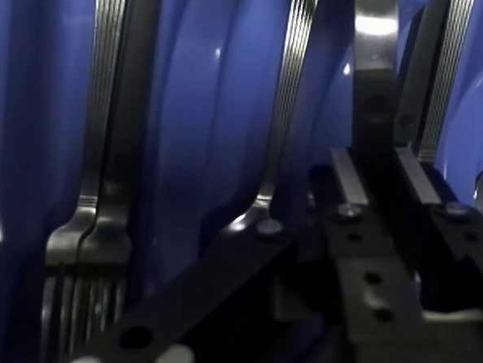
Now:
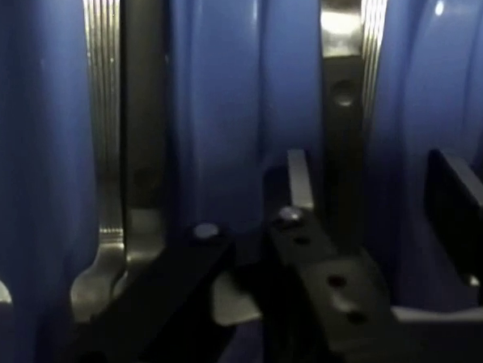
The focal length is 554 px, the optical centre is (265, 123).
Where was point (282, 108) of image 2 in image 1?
[230, 120]
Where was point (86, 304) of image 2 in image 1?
[58, 251]
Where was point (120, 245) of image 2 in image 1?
[93, 209]
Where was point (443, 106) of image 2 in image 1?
[345, 133]
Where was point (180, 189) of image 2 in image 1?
[145, 171]
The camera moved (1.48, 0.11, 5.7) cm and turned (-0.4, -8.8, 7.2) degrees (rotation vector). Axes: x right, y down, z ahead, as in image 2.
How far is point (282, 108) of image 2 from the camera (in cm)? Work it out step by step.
Match in image 1: (230, 120)
Lens distortion: small
Without the rotation = (230, 120) rotated by (0.4, 8.8, -7.2) degrees = (315, 115)
Disparity in x = 315 - 282 = 33 px
Pixels from centre = 315 - 265 = 50 px
Depth = (focal length * move right - pixels from centre * move ahead) / disparity = (554 * 1.48 - 50 * 5.7) / 33 = (819.92 - 285) / 33 = 534.92 / 33 = 16.2 cm
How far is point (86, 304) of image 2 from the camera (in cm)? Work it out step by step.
Match in image 1: (58, 251)
Lens distortion: small
Without the rotation = (58, 251) rotated by (0.4, 8.8, -7.2) degrees = (167, 260)
Disparity in x = 167 - 86 = 81 px
Pixels from centre = 167 - 265 = -98 px
Depth = (focal length * move right - pixels from centre * move ahead) / disparity = (554 * 1.48 - (-98) * 5.7) / 81 = (819.92 - (-558.6)) / 81 = 1378.52 / 81 = 17.0 cm
